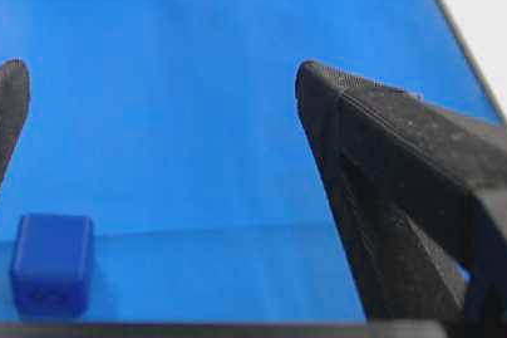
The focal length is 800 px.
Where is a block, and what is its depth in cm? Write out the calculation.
Location: (54, 263)
Edges: (10, 265), (93, 268)
Size in pixels = sqrt((93 - 10)**2 + (268 - 265)**2) = 83 px
True size ~ 4.4 cm
Depth = focal length * true size / size in pixels = 800 * 4.4 / 83 = 42.4 cm
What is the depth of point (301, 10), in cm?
64.2
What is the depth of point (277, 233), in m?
0.491
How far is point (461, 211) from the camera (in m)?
0.091
